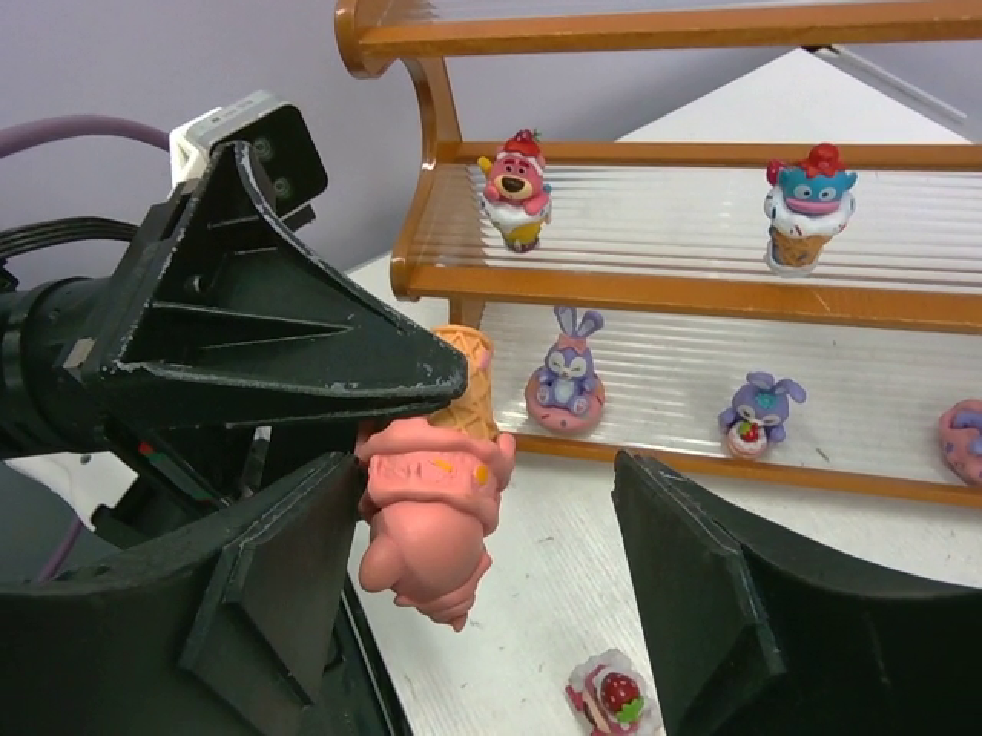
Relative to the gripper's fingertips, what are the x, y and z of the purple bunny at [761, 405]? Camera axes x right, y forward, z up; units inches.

(7.5, 10.3, -0.3)

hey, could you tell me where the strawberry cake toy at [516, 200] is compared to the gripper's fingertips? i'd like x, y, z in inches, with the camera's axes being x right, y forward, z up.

(0.8, 7.6, 4.4)

